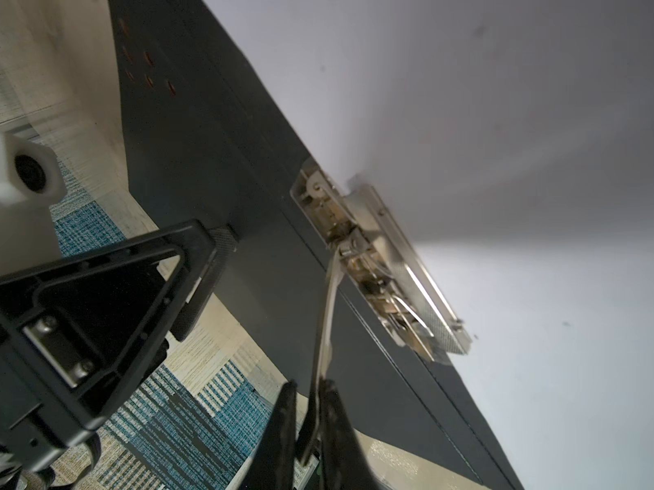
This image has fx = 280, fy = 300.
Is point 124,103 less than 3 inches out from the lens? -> No
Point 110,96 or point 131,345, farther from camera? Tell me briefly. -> The farther one is point 110,96.
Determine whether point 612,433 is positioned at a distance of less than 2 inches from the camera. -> No
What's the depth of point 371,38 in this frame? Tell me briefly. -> 2.4 inches or so.
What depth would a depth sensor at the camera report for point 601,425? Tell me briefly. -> Estimated at 3.5 inches.
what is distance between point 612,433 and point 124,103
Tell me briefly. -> About 10.4 inches apart.
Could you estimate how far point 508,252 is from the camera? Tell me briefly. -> I'd say 2.9 inches.
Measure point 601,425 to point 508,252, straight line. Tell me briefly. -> ~2.4 inches
